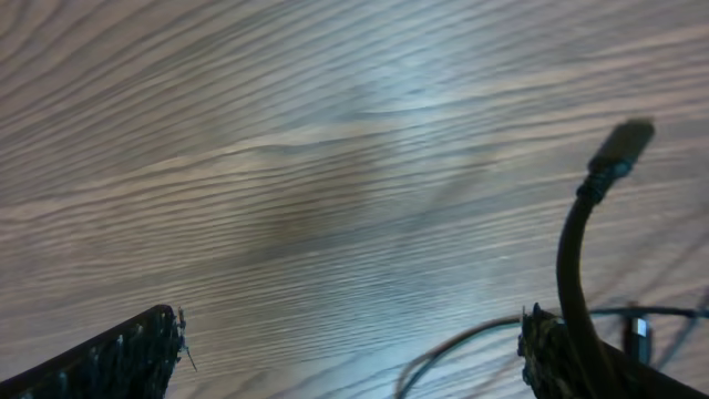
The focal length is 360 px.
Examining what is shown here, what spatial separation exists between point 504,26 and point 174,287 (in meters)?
0.280

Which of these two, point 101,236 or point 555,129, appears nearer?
point 555,129

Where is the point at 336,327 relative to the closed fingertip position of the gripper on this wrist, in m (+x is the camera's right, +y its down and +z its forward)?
(-0.013, 0.057, 0.162)

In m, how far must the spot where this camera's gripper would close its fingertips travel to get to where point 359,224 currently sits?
0.149

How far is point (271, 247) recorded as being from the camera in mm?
248

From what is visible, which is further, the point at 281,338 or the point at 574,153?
the point at 281,338

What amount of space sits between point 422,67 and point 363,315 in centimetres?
17.1

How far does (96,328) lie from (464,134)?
29.7 cm

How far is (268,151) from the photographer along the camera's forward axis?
0.237 m

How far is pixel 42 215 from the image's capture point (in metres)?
0.251

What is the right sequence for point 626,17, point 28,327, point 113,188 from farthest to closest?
point 28,327 > point 113,188 > point 626,17

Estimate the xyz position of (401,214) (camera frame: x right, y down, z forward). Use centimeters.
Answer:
(3.1, 1.0, 24.1)

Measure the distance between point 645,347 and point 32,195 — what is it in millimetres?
441

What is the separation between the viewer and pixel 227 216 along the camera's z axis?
0.246 m

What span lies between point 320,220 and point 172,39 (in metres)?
0.149

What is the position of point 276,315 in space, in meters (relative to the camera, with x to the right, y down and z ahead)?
(-0.057, 0.082, 0.257)

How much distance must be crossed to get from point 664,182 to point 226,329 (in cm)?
31.4

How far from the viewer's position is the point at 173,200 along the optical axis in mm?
245

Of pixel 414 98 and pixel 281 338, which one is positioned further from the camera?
pixel 281 338

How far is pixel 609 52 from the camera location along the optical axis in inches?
8.61

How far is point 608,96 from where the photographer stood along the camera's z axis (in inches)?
8.79

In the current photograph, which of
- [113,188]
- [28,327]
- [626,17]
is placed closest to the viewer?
[626,17]

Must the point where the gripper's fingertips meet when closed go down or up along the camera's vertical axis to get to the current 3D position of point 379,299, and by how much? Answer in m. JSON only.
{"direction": "down", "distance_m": 0.036}

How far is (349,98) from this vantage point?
0.752ft

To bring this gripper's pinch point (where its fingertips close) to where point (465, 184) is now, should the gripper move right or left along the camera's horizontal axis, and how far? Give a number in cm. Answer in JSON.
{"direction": "right", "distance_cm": 7.3}

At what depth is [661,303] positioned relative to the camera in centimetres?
24.5

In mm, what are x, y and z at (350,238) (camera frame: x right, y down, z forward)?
(-3, 26, 245)
